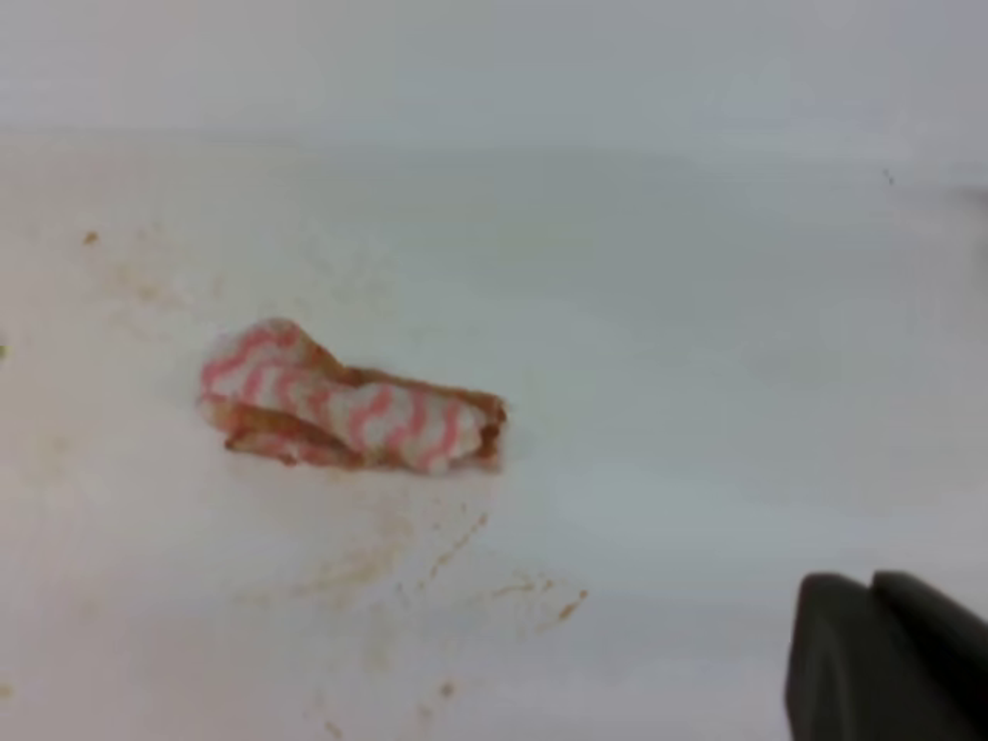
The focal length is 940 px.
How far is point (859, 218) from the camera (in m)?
0.529
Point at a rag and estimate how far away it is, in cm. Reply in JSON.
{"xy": [348, 405], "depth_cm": 32.8}
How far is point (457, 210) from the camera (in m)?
0.502
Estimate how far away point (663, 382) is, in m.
0.399
